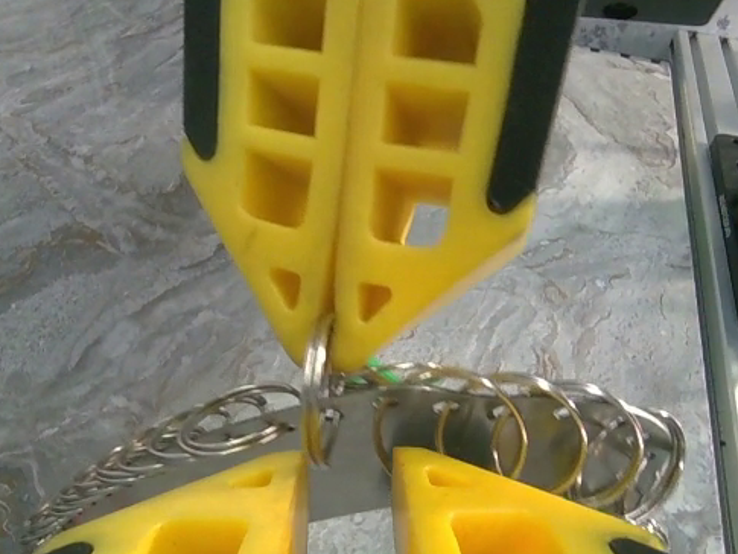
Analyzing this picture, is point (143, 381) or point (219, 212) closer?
point (219, 212)

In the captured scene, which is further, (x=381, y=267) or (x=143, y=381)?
(x=143, y=381)

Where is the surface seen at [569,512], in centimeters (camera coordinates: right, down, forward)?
(2.3, 2.7, 7.1)

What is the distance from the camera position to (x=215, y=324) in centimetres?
30.9

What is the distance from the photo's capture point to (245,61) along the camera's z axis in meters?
0.08

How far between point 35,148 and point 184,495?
1.329 feet

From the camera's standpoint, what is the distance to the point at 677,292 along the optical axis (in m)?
0.35

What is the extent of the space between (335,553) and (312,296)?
0.18 meters

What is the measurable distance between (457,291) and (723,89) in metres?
0.56

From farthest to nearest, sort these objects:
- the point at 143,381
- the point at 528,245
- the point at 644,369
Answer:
the point at 528,245
the point at 644,369
the point at 143,381

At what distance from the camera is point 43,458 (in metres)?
0.25

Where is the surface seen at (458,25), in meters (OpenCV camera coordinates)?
(0.012, -0.033, 0.077)

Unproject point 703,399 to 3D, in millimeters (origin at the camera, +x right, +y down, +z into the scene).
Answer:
(165, 60, 303)

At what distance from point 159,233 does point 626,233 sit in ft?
0.95

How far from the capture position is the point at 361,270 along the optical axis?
8.4 centimetres

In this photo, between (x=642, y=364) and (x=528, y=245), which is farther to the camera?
(x=528, y=245)

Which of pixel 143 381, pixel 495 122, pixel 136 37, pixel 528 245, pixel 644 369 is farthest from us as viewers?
pixel 136 37

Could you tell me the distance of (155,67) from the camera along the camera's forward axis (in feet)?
1.61

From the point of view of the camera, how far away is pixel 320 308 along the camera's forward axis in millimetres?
87

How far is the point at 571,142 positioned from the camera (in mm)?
455

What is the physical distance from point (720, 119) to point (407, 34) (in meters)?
0.52

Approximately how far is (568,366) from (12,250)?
31.4 cm

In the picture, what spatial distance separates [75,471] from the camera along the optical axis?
24.9 centimetres
